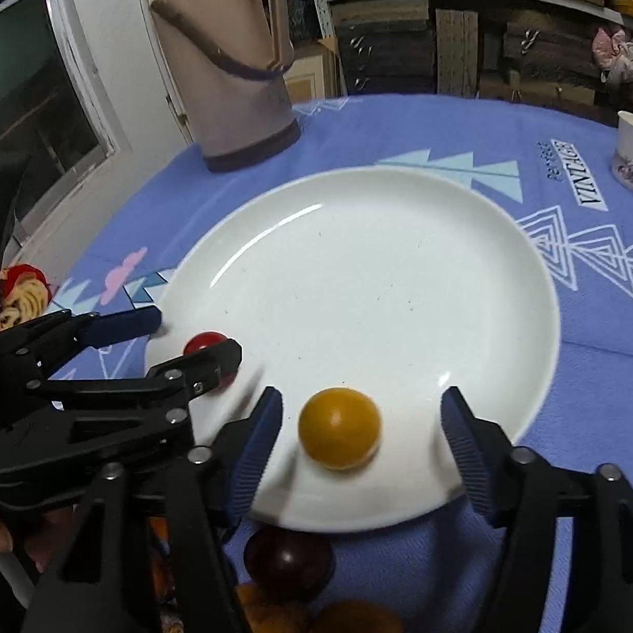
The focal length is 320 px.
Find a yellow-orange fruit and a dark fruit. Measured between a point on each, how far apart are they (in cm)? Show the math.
Yellow-orange fruit: pixel (340, 429), depth ≈ 12.4 cm
Dark fruit: pixel (288, 558), depth ≈ 9.9 cm
Gap across the image ≈ 5.7 cm
Depth gap = 12.4 − 9.9 = 2.5 cm
Straight-line distance = √(gap across the image² + depth gap²) = √(5.7² + 2.5²) = 6.2 cm
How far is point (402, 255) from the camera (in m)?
0.224
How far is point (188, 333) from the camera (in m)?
0.203
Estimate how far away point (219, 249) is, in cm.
23.7
